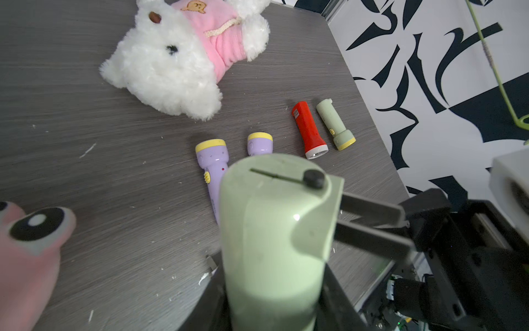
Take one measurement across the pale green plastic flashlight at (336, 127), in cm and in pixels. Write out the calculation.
True span: about 12.2 cm
Edge pixels: (320, 101), (348, 146)
Span in the image = sqrt((348 - 320)^2 + (146 - 101)^2) = 53 px
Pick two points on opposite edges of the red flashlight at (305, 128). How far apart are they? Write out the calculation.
True span: about 12.0 cm
Edge pixels: (295, 105), (318, 156)
Span in the image = sqrt((318 - 295)^2 + (156 - 105)^2) = 56 px
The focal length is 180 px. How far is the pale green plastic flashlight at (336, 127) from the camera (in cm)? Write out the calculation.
Distance = focal length * true span / span in the image = 180 * 12.2 / 53 = 41.4 cm
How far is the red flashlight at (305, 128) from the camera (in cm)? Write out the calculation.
Distance = focal length * true span / span in the image = 180 * 12.0 / 56 = 38.6 cm
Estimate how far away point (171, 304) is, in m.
0.23
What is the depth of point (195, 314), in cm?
6.0
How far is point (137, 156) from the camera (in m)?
0.26
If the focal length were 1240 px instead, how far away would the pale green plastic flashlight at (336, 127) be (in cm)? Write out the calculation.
Distance = focal length * true span / span in the image = 1240 * 12.2 / 53 = 285.4 cm
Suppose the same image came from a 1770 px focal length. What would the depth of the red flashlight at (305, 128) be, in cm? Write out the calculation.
Distance = focal length * true span / span in the image = 1770 * 12.0 / 56 = 379.3 cm
